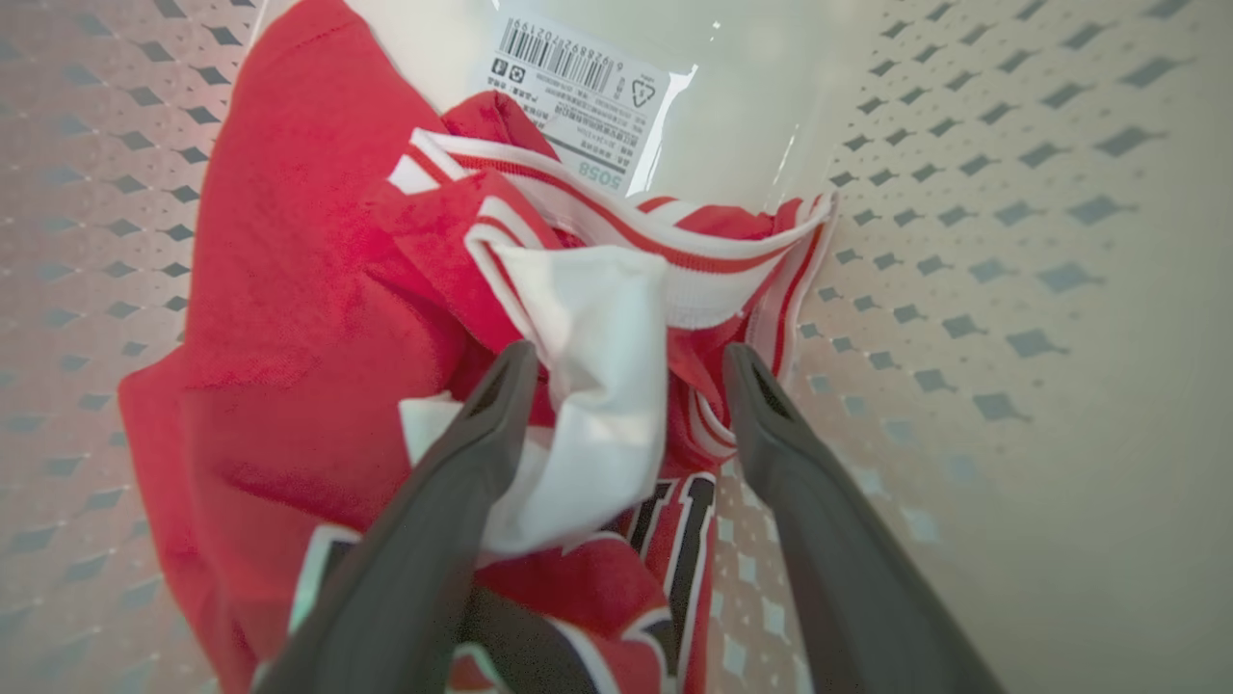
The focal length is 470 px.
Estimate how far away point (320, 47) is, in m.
0.136
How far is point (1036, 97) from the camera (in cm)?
10.8
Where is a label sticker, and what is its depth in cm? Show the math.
Position in the image: (589, 93)
Edges: (486, 61), (646, 136)
Span in pixels = √((646 − 486)² + (136 − 61)²) = 177 px
Physical span ≈ 6.2 cm
Depth = focal length × physical span ÷ span in pixels = 470 × 6.2 ÷ 177 = 16.5 cm
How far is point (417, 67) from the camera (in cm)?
16.0
